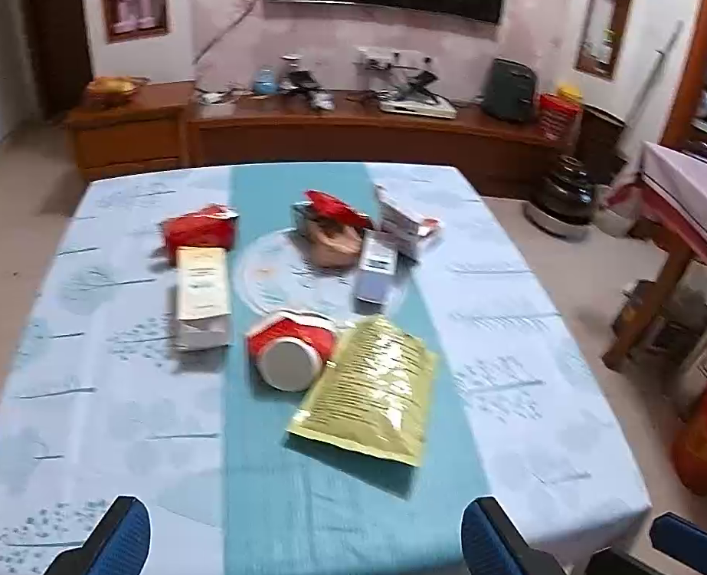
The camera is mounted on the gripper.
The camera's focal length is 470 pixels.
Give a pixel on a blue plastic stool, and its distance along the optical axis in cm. I'd need a view that shows the blue plastic stool, and this one doesn't.
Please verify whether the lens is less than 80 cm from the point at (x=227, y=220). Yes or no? yes
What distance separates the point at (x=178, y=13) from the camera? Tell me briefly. Estimated at 168.2 cm.
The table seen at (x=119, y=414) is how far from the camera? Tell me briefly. 38.0 cm from the camera.
